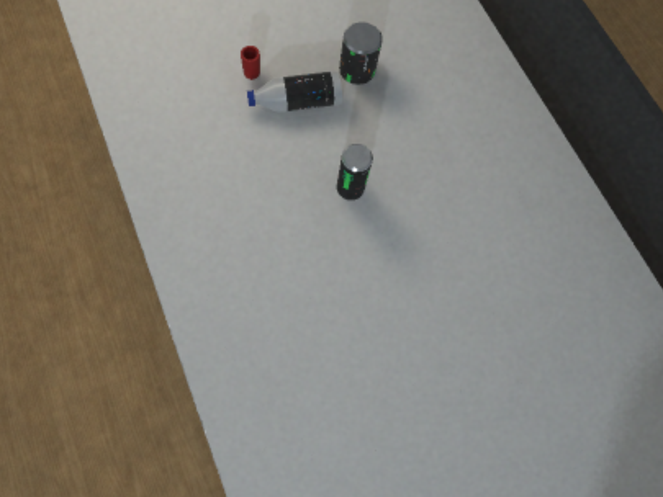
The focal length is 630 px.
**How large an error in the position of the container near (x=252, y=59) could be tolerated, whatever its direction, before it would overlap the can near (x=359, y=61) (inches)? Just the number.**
6.2

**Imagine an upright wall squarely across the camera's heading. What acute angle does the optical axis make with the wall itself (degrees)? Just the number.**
19

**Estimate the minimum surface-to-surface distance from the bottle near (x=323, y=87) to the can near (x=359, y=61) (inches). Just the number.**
0.7

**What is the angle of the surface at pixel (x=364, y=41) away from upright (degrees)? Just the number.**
89

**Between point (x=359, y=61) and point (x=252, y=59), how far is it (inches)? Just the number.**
8.0

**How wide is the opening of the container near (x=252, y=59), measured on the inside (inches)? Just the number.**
1.1

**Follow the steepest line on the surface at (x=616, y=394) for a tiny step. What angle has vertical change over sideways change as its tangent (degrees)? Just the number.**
0

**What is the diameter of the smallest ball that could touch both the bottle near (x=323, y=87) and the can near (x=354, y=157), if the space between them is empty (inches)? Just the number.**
5.6

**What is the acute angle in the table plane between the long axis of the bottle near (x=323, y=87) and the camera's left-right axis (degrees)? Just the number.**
10

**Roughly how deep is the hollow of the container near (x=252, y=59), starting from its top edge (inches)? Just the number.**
2.5

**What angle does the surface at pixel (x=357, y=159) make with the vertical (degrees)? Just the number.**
88

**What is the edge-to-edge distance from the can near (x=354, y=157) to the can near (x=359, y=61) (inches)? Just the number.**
7.9

